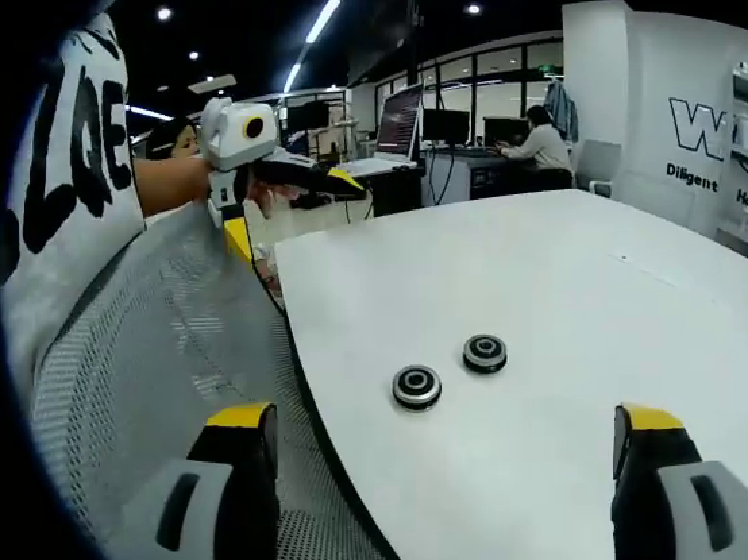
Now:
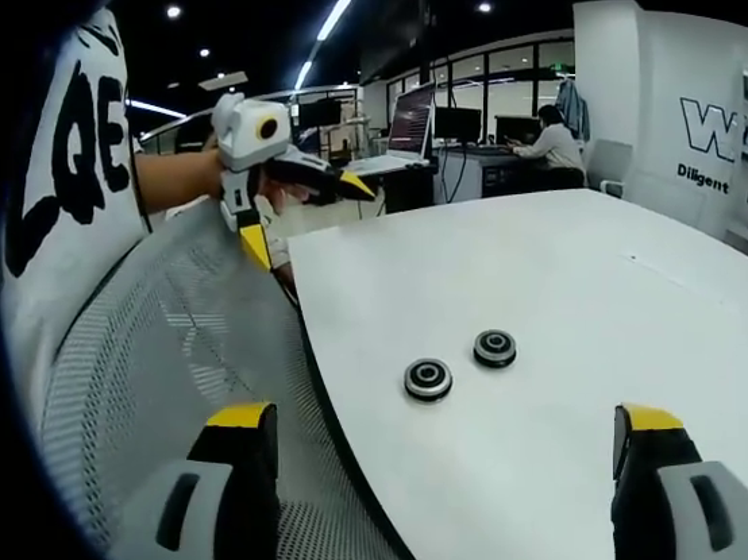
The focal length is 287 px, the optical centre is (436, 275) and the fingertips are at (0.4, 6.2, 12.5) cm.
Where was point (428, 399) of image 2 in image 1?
[417, 407]
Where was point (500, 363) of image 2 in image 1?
[490, 368]
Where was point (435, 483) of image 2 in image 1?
[427, 492]
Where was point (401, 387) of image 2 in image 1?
[389, 395]
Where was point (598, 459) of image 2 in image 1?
[595, 461]
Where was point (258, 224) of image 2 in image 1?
[242, 218]
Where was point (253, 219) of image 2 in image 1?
[237, 212]
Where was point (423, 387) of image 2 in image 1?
[411, 395]
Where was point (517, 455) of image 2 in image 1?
[510, 462]
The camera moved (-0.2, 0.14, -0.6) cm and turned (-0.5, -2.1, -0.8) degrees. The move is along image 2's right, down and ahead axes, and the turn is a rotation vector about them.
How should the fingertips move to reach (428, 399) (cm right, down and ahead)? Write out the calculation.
Same point in image 1: (417, 407)
Lens distortion: small
Without the rotation = (417, 407) rotated by (0.5, 2.1, 0.8) degrees = (426, 404)
Disparity in y = 404 - 399 = 5 px, too small to triangulate
Depth ≈ 23.3 cm
Right of the camera ≈ -0.7 cm
Down from the camera ≈ 10.8 cm
From the fingertips = (right, down, depth) - fingertips = (-0.7, 10.8, 23.3) - (0.4, 6.2, 12.5) = (-1.1, 4.6, 10.8) cm
Between the fingers? no
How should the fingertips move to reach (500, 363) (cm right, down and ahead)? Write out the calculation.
Same point in image 1: (490, 368)
Lens distortion: small
Without the rotation = (490, 368) rotated by (0.5, 2.1, 0.8) degrees = (500, 367)
Disparity in y = 367 - 363 = 4 px, too small to triangulate
Depth ≈ 26.6 cm
Right of the camera ≈ 6.2 cm
Down from the camera ≈ 8.7 cm
From the fingertips = (right, down, depth) - fingertips = (6.2, 8.7, 26.6) - (0.4, 6.2, 12.5) = (5.8, 2.5, 14.1) cm
Between the fingers? no
